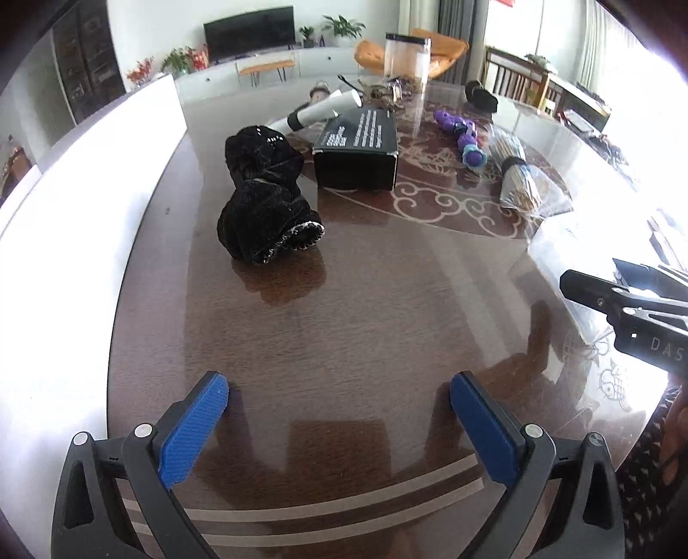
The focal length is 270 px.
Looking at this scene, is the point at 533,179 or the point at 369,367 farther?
the point at 533,179

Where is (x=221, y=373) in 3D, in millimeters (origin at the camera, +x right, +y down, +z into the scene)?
(-58, 37, 121)

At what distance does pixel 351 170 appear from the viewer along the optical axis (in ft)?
0.549

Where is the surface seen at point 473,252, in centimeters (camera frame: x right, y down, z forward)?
(9.3, -3.2, 16.3)

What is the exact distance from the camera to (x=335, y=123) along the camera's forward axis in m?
0.181

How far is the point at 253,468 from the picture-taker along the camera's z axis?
9.7 cm

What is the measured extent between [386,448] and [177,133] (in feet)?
1.336

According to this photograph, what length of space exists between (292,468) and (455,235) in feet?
0.564

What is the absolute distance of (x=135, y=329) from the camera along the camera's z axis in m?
0.134

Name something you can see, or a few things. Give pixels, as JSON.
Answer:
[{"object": "tall clear jar", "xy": [406, 58]}]

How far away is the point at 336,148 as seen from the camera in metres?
0.156

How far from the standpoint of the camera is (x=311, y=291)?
5.81 inches

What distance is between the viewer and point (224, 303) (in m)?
0.144

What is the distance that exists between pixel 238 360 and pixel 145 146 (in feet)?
0.768

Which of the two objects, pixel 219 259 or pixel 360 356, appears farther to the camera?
pixel 219 259

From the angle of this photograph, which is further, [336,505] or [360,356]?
[360,356]

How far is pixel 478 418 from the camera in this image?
8.0 cm

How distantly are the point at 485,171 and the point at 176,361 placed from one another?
0.307 m
